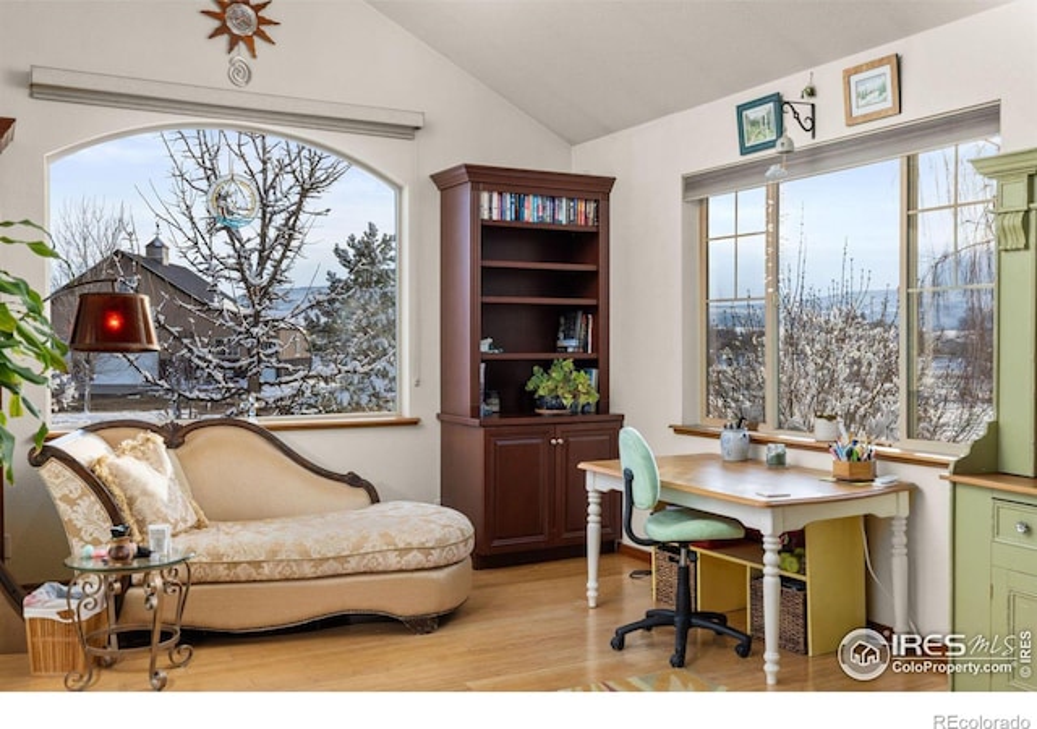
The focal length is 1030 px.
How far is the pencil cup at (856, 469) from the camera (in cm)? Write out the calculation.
Edge pixels: (832, 470), (875, 471)
Real span ≈ 18.2 cm
Span in pixels = sqrt((875 - 832)^2 + (471 - 470)^2) = 43 px
Distance = focal length * real span / span in pixels = 1030 * 18.2 / 43 = 436.0 cm
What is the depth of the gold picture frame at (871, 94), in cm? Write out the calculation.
Edge pixels: (897, 54), (847, 126)
Real span ≈ 38.1 cm
Span in pixels = sqrt((897 - 847)^2 + (126 - 54)^2) = 88 px
Distance = focal length * real span / span in pixels = 1030 * 38.1 / 88 = 445.9 cm
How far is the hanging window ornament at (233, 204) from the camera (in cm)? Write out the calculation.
Edge pixels: (232, 172), (232, 229)
Real span ≈ 31.5 cm
Span in pixels = 229 - 172 = 57 px
Distance = focal length * real span / span in pixels = 1030 * 31.5 / 57 = 569.2 cm
